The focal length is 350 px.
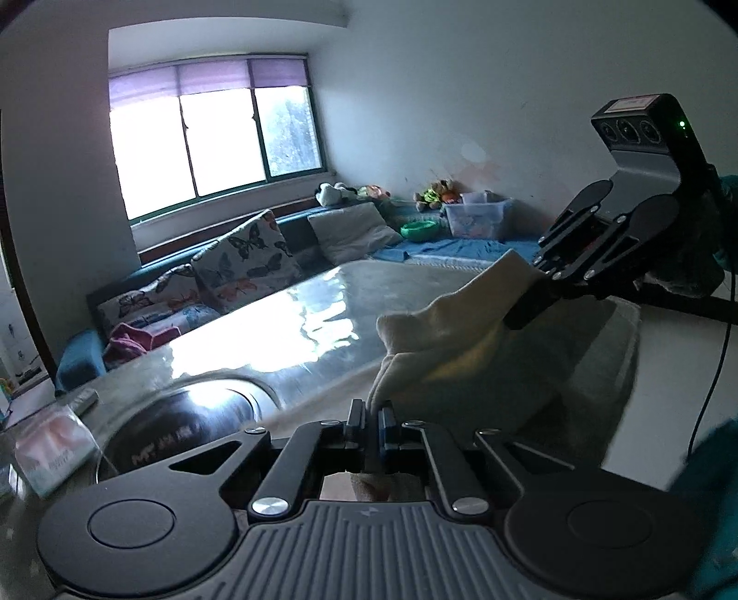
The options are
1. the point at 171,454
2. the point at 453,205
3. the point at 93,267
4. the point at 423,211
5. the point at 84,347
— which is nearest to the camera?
the point at 171,454

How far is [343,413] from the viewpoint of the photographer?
336 mm

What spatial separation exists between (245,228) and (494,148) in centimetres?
167.3

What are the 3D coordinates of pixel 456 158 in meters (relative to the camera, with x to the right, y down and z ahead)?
(0.598, -1.179, 2.193)

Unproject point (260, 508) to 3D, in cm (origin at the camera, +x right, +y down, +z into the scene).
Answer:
(-2.2, 3.6, 5.8)

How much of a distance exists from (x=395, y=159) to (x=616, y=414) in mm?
2726

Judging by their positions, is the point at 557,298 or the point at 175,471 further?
the point at 557,298

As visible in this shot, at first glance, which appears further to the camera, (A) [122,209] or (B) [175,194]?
(B) [175,194]

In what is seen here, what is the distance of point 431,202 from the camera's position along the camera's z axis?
2.372 metres

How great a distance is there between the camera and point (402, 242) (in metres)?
2.343

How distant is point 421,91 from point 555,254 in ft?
8.200

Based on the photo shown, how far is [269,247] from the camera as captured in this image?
1.993m

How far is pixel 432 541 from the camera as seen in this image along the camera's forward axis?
0.170 feet

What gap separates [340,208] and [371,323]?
206.7cm

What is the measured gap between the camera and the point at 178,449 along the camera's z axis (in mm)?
317

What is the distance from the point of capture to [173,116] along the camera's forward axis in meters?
2.063

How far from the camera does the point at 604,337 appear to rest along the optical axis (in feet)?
1.212

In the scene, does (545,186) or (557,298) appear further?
(545,186)

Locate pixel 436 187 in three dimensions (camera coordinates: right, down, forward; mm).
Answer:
(466, -992, 2328)

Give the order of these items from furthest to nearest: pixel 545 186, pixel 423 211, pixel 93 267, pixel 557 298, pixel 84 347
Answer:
pixel 423 211 → pixel 545 186 → pixel 93 267 → pixel 84 347 → pixel 557 298

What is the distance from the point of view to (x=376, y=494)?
135 millimetres

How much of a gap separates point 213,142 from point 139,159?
0.667 metres

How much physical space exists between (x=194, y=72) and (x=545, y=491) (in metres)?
3.263
